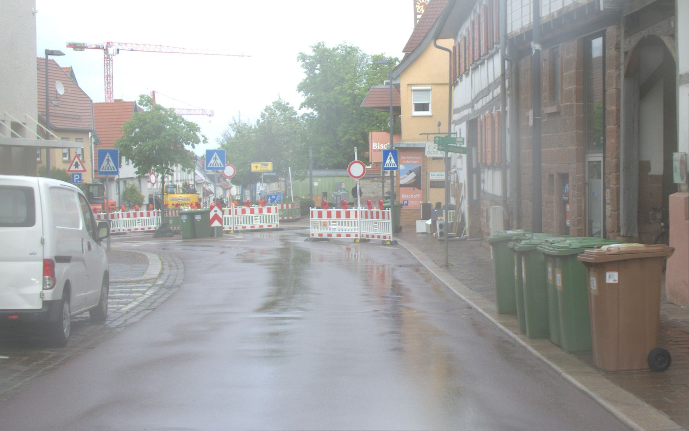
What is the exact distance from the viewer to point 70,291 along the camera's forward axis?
13.0 metres

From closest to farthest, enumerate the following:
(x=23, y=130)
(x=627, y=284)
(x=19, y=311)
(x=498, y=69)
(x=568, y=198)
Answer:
(x=627, y=284)
(x=19, y=311)
(x=568, y=198)
(x=23, y=130)
(x=498, y=69)

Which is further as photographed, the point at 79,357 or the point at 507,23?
the point at 507,23

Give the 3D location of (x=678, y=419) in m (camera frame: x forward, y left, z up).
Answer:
(8.42, -2.30, -1.42)

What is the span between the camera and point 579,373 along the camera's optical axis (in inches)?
433

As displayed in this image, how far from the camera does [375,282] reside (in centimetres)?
3928

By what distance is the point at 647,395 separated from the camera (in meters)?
9.90

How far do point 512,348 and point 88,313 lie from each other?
16.3 ft

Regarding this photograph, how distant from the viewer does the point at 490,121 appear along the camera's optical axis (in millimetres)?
32804

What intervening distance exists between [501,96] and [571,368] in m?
19.9

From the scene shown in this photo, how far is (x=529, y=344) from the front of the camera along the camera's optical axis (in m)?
13.1

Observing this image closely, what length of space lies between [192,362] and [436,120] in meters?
40.0

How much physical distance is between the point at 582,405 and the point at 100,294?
763 cm

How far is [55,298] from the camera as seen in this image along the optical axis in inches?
500

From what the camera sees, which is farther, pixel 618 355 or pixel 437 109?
pixel 437 109

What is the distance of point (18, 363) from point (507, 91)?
61.4 ft

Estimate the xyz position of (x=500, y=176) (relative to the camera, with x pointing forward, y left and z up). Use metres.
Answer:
(30.71, -3.95, 0.86)

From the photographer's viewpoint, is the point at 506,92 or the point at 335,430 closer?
the point at 335,430

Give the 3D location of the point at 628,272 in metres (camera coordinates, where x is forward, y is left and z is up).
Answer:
(10.29, -2.39, -0.51)

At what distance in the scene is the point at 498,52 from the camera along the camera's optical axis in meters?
31.0

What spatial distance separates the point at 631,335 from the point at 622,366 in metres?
0.27

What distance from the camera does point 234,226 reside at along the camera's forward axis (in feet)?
169

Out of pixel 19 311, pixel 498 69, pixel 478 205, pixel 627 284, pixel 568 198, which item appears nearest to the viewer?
pixel 627 284
